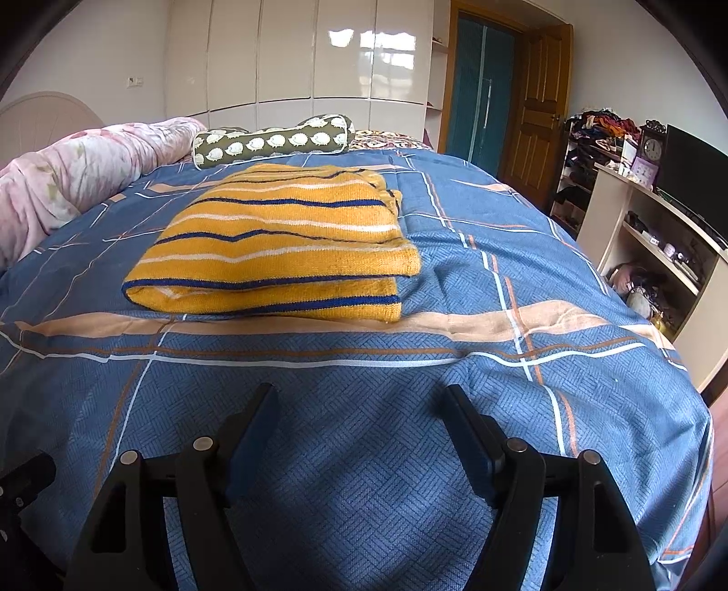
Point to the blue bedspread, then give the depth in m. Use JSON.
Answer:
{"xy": [364, 478], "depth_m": 0.099}

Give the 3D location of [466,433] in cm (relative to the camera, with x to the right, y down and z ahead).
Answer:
(3.6, 4.0, 8.3)

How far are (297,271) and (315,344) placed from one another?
46 millimetres

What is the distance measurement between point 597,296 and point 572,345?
0.357 ft

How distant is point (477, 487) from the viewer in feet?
0.22

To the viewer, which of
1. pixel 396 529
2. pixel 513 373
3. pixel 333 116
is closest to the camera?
pixel 396 529

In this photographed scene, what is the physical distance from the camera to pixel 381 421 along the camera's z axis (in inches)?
4.66

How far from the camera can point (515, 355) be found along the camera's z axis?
0.15 m

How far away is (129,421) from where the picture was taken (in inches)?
4.01

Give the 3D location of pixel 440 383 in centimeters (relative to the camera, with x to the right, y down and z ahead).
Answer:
(4.0, 3.5, 13.2)

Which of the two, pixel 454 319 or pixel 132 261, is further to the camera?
pixel 132 261

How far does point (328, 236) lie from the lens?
0.19m

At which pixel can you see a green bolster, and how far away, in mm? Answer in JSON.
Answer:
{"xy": [273, 141], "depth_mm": 559}

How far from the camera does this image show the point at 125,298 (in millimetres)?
177

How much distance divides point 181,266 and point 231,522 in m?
0.16

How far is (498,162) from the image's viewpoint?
8.599 ft

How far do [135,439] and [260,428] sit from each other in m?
0.08

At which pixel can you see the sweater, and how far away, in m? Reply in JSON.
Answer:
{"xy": [278, 246], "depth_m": 0.168}

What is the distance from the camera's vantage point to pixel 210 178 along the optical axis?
1.603 feet

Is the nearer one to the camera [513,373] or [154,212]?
[513,373]
